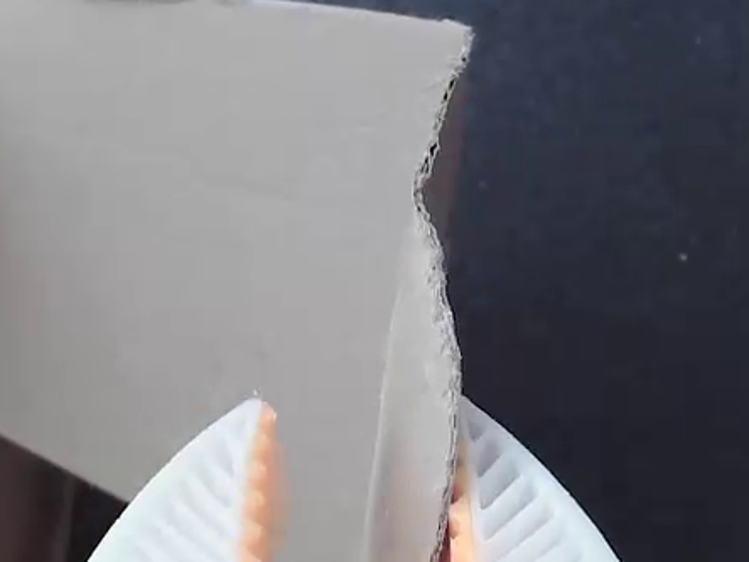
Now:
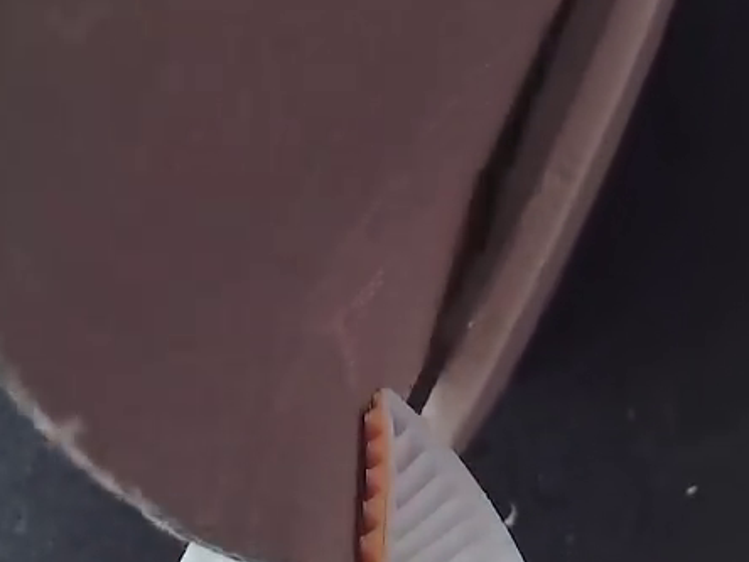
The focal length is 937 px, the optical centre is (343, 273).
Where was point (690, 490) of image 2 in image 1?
out of view
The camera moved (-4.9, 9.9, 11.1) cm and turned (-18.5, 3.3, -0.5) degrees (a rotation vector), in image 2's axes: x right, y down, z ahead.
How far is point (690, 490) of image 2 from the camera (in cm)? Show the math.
Match in image 1: out of view, so can't triangulate
Estimated depth ≈ 19.8 cm
